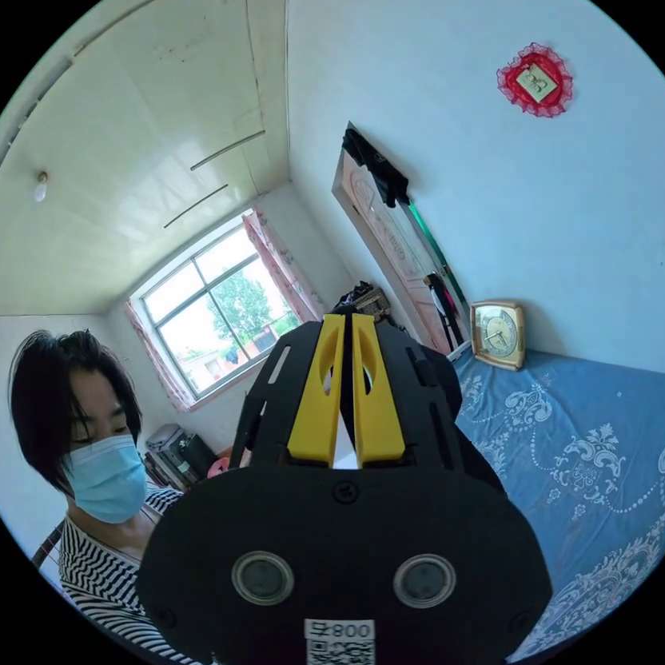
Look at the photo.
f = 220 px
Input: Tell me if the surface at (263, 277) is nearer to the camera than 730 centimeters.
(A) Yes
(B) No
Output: (A)
